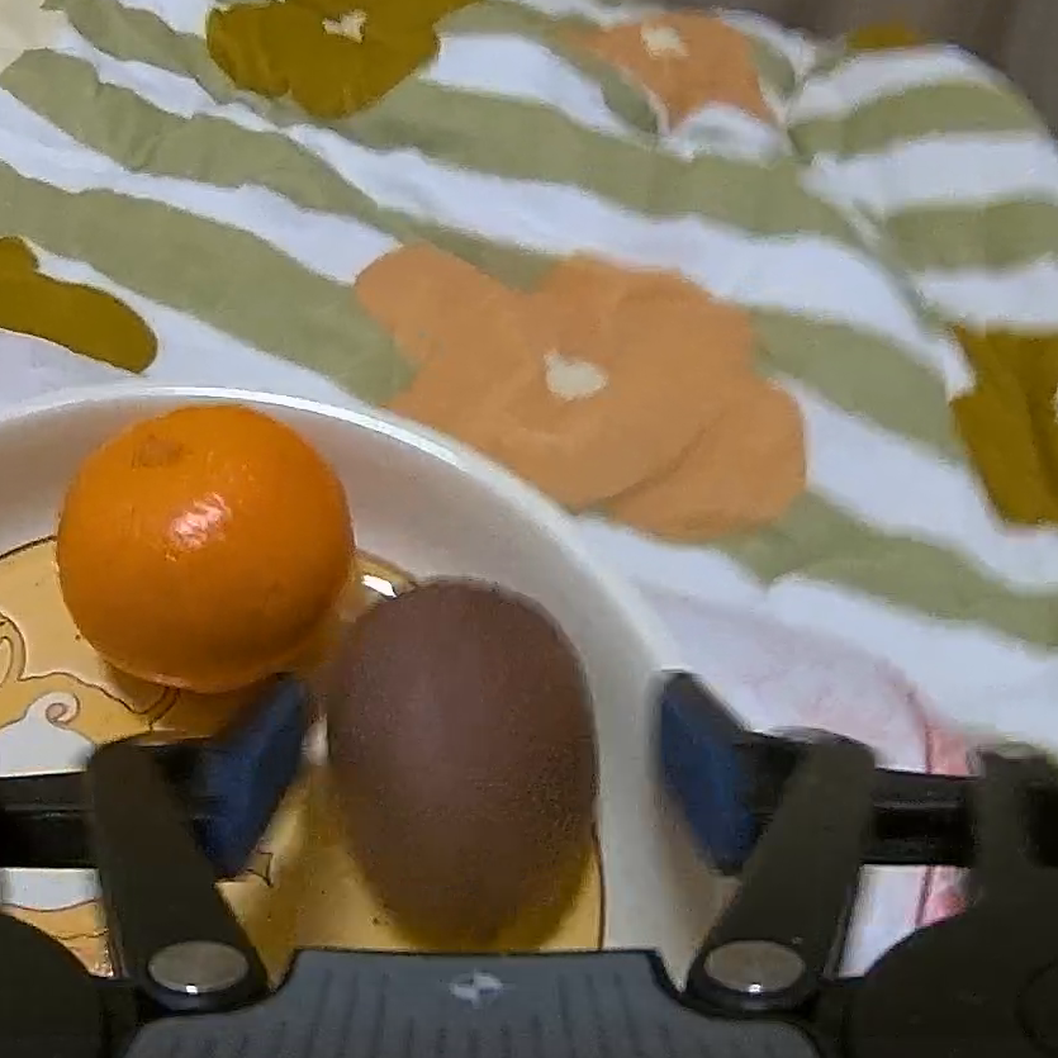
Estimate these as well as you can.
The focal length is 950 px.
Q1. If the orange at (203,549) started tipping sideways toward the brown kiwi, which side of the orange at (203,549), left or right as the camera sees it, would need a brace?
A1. right

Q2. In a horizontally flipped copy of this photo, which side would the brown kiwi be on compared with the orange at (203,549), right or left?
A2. left

